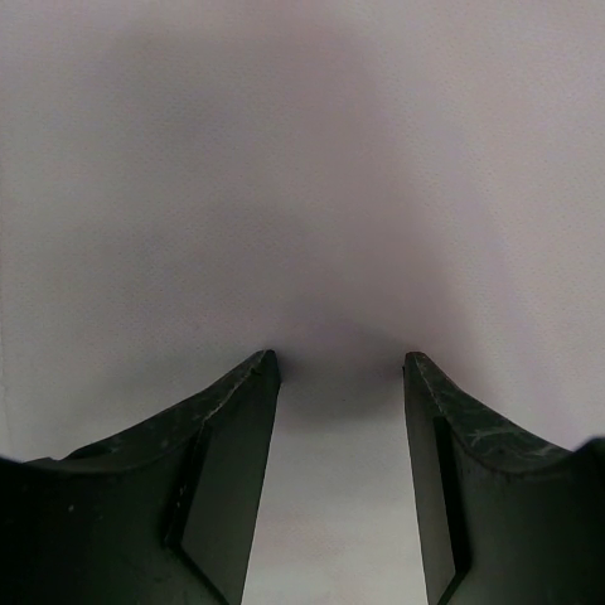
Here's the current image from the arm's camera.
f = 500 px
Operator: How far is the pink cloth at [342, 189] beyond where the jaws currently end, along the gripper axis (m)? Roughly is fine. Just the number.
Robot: 0.03
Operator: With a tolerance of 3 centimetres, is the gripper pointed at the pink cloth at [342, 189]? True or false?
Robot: False.
